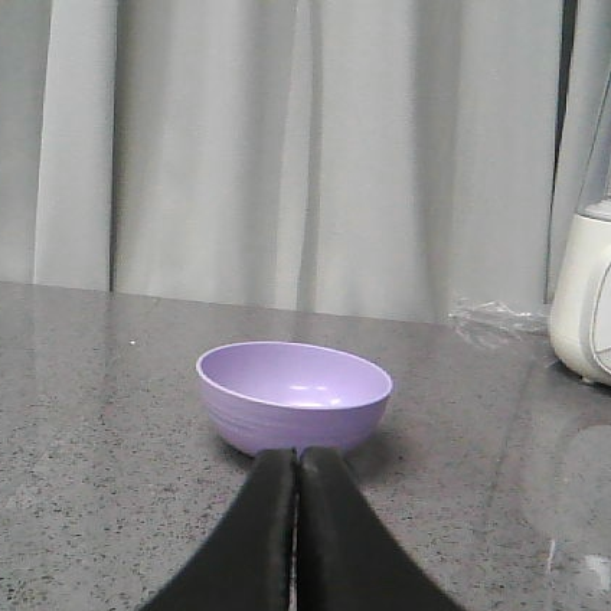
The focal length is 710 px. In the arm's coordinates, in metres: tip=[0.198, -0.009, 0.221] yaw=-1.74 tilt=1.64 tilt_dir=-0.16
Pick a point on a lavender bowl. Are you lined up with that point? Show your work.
Lavender bowl: at (306, 414)
Where the gripper would land if lowered straight down: below the picture
Offset right in the picture ≈ 0.023 m
Offset up in the picture ≈ 0.281 m
Picture right, in the arm's axes = (cos(yaw), sin(yaw)) = (cos(-1.74), sin(-1.74)) = (-0.168, -0.986)
Picture up, in the arm's axes = (-sin(yaw), cos(yaw)) = (0.986, -0.168)
Move = offset right × picture right + offset up × picture up = 0.023 × (-0.168, -0.986) + 0.281 × (0.986, -0.168) = (0.273, -0.070) m
New position = tip + move = (0.198, -0.009) + (0.273, -0.070) = (0.471, -0.079) m
Length of the move = √(0.273² + (-0.070)²) = 0.282 m
Lined up (within 0.02 m)? 0.282 ≥ 0.02, so no
